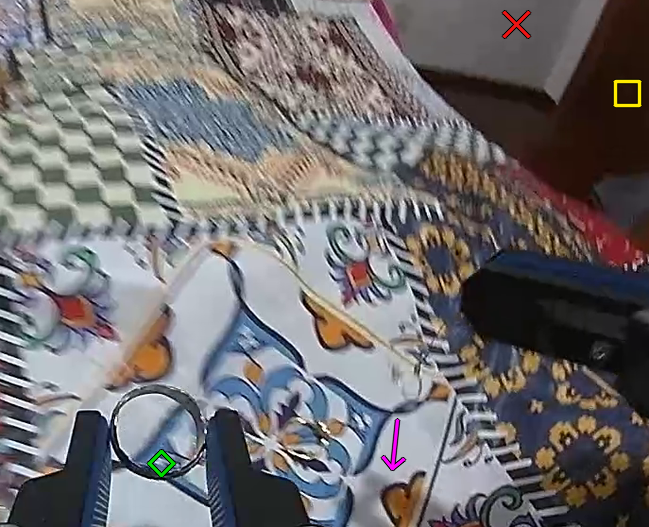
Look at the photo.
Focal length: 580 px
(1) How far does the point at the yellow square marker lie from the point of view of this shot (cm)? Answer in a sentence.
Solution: The estimated depth of the point at the yellow square marker from the camera is 188.0 cm.
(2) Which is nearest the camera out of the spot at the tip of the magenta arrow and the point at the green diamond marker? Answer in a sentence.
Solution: When the spot at the tip of the magenta arrow and the point at the green diamond marker are compared by distance to the camera, the closer is the point at the green diamond marker.
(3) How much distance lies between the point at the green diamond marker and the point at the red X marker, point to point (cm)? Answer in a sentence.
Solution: A straight line from the point at the green diamond marker to the point at the red X marker would be 220.0 cm long.
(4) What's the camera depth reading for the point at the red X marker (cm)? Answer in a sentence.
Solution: From the viewpoint of this photo, the point at the red X marker is 199.9 cm away.
